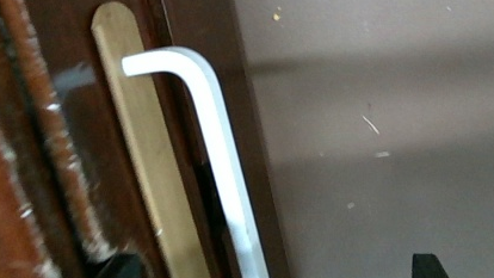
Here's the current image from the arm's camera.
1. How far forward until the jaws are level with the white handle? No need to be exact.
11 mm.
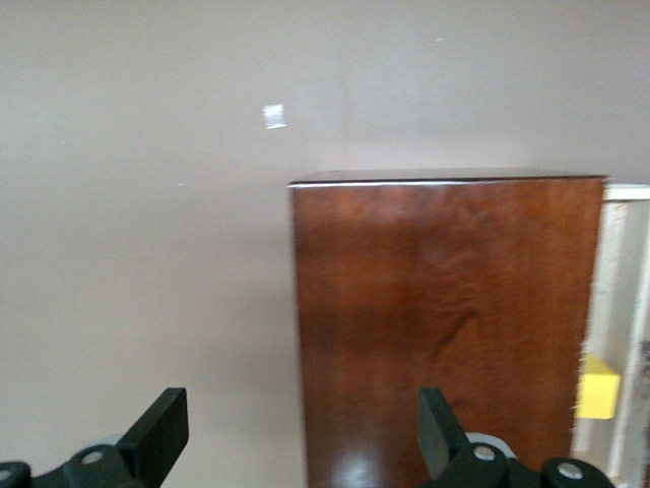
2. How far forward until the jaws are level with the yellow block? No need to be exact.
223 mm.
